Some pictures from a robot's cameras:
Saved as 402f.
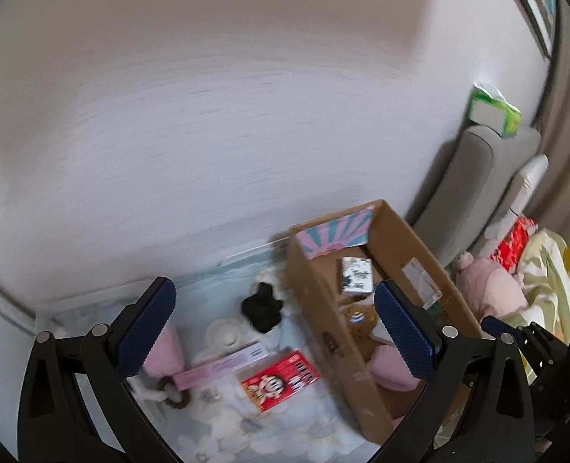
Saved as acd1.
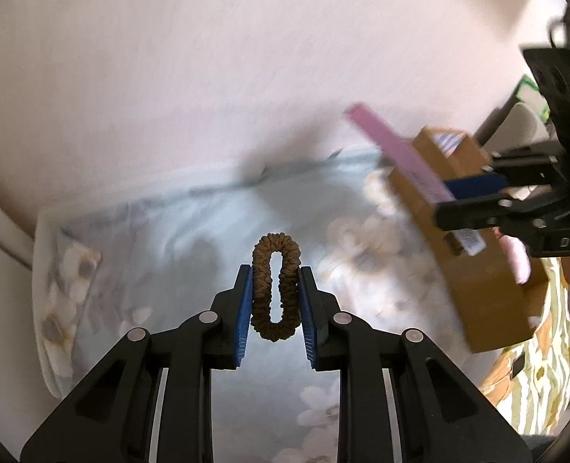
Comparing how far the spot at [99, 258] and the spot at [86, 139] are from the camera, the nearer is the spot at [86, 139].
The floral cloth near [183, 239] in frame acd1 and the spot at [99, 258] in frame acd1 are 110 mm apart.
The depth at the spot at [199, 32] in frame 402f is 126 mm.
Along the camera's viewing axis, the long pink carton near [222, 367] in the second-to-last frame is 282 mm out.
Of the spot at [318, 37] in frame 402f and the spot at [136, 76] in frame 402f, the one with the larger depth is the spot at [318, 37] in frame 402f.
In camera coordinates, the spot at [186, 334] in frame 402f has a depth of 312 mm.
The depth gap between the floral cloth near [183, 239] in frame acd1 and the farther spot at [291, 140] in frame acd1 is 41 mm.
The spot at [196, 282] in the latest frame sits 235 mm from the camera.
